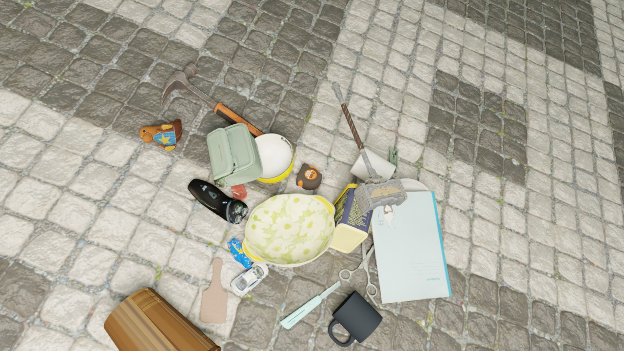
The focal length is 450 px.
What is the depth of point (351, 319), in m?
0.88
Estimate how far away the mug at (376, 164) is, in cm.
113.7
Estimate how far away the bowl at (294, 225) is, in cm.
95.7
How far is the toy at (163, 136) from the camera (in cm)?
103.2
